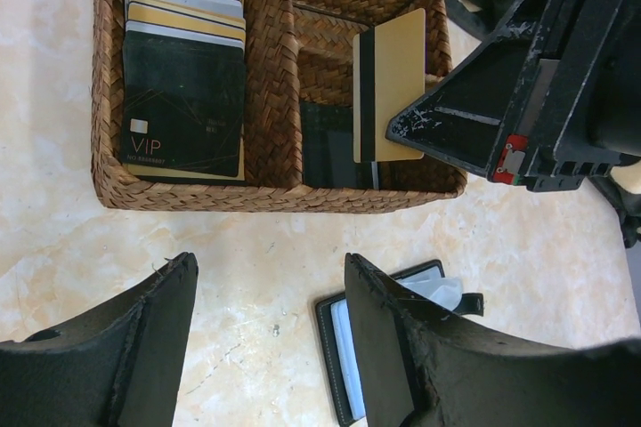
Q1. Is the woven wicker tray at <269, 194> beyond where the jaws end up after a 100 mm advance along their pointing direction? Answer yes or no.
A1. no

